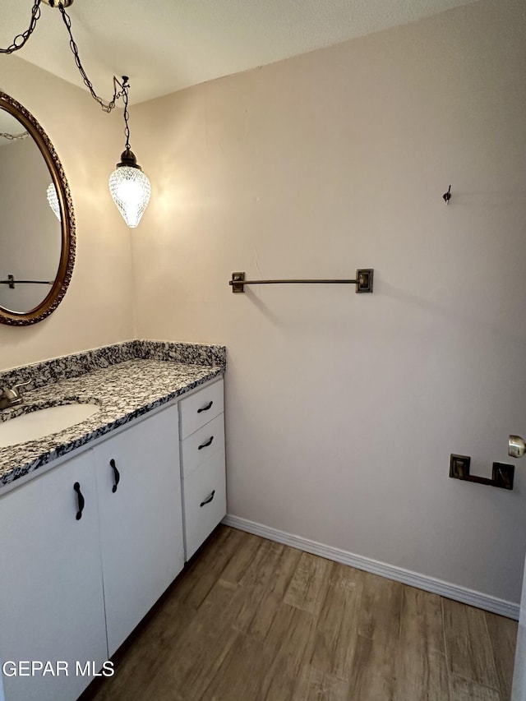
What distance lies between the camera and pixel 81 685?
40.9 inches

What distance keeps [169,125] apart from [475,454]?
6.41 feet

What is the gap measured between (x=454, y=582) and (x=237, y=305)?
1.50m

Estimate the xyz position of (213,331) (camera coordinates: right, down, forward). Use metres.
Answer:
(-0.25, -0.09, 1.73)

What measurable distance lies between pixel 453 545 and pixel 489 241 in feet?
3.92

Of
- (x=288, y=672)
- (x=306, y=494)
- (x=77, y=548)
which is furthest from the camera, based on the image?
(x=306, y=494)

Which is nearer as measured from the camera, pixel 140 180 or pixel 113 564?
pixel 113 564

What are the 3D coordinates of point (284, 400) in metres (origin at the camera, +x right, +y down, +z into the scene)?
(0.10, 0.23, 1.64)

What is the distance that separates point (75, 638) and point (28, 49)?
6.46 ft

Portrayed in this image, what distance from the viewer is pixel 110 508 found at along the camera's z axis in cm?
111

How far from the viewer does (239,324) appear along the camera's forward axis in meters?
1.67

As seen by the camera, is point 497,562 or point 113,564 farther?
point 497,562

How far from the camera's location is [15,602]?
0.84 m

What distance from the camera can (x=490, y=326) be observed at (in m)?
1.25

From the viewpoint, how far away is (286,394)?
5.34ft

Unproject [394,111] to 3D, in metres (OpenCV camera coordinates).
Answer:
(0.48, -0.88, 1.29)

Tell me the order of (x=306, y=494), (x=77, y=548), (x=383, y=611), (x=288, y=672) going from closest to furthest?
(x=77, y=548), (x=288, y=672), (x=383, y=611), (x=306, y=494)

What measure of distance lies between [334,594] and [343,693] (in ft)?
1.19

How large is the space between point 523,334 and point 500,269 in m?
0.24

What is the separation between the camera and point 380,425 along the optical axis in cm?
148

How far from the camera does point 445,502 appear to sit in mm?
1418

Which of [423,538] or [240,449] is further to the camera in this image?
[240,449]

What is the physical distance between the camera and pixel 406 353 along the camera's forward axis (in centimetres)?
139
